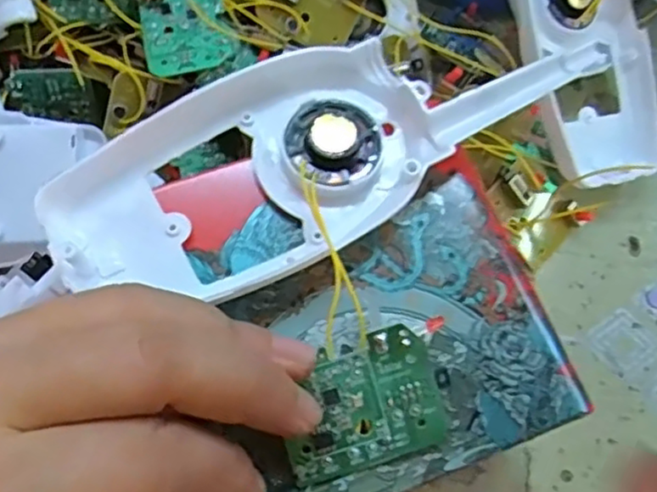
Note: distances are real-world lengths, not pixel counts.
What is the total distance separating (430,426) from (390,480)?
0.058 feet

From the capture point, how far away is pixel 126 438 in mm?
134

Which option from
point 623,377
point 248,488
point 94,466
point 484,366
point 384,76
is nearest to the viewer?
point 94,466

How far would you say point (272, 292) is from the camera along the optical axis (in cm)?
19.2

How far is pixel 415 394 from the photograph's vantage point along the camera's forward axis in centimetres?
17.6

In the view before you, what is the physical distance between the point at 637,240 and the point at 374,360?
0.602 ft

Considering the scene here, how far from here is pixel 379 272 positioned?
196mm

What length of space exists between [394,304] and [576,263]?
14.0cm

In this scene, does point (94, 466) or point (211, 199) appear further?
point (211, 199)

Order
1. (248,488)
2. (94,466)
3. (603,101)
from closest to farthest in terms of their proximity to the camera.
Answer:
(94,466), (248,488), (603,101)

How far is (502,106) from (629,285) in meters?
0.136

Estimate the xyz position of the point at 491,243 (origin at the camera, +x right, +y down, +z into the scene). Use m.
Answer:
(0.048, -0.001, 0.200)

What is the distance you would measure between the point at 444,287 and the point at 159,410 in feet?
0.299

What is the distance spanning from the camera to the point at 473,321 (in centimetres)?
19.2

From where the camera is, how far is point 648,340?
0.287 m

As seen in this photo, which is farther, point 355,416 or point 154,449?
point 355,416

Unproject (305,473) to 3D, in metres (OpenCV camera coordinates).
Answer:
(-0.006, 0.059, 0.174)

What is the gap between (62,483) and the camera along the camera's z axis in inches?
4.99

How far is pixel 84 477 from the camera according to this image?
0.421 feet

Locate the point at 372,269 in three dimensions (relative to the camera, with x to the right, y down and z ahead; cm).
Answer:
(1.3, 0.7, 19.6)

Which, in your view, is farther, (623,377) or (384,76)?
(623,377)

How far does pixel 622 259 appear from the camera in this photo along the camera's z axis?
11.79 inches

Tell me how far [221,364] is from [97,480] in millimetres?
33
